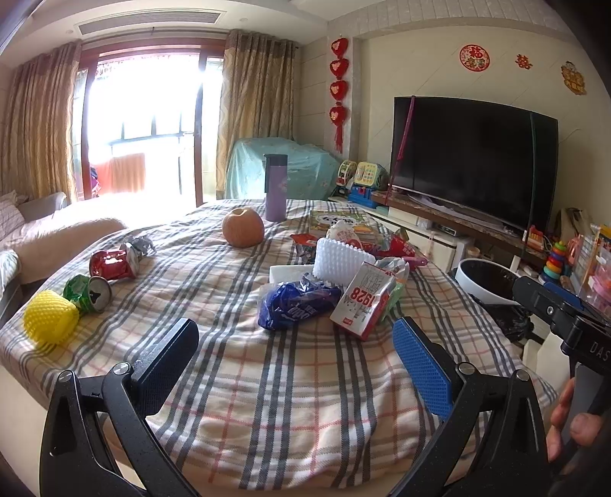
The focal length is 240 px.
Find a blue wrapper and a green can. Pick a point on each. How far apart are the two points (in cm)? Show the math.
Blue wrapper: at (291, 302), depth ~ 26.0 cm
Green can: at (98, 292), depth ~ 26.2 cm
Difference across the image ~ 29.3 cm
Depth difference = 26.2 - 26.0 = 0.2 cm
Distance = sqrt(difference across the image**2 + depth difference**2) = sqrt(29.3**2 + 0.2**2) = 29.3 cm
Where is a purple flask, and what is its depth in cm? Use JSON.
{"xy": [274, 161], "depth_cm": 62.8}
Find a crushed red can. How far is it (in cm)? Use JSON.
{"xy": [111, 264], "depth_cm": 32.8}
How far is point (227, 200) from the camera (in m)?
0.887
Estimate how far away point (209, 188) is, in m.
2.568
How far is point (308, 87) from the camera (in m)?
2.404
